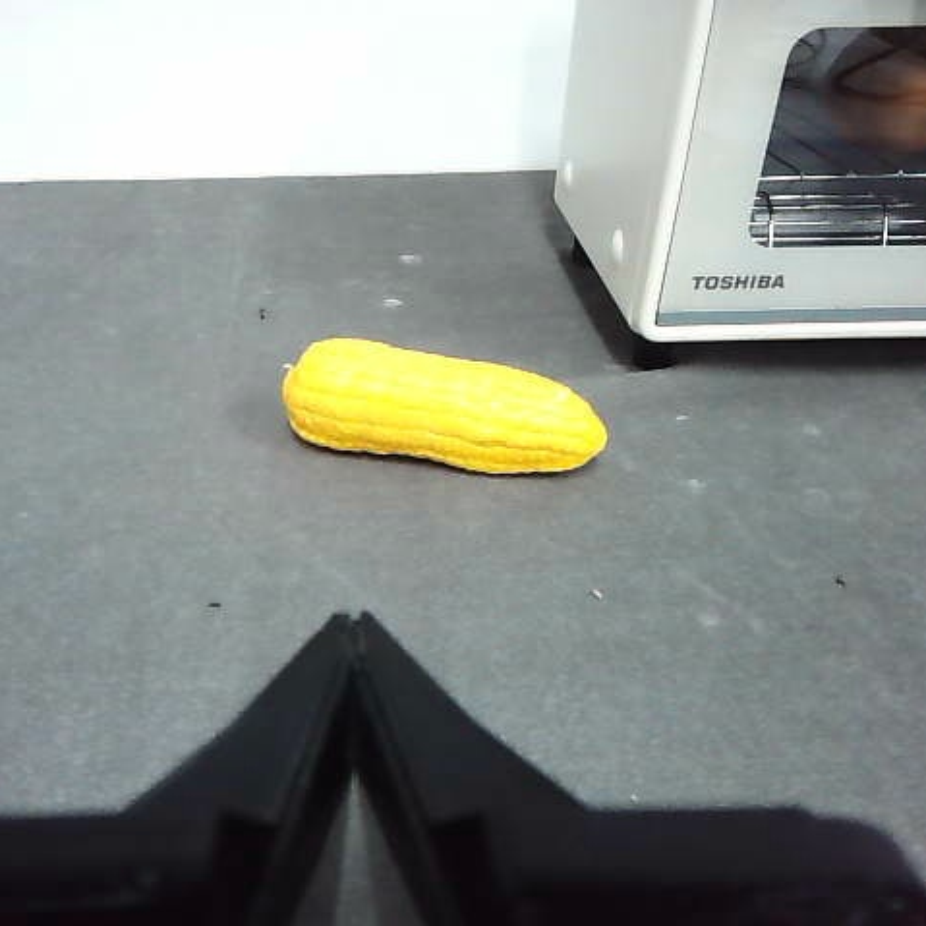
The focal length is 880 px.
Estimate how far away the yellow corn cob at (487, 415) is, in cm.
36.2
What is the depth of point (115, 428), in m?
0.402
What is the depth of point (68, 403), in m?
0.421
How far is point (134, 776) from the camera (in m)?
0.247
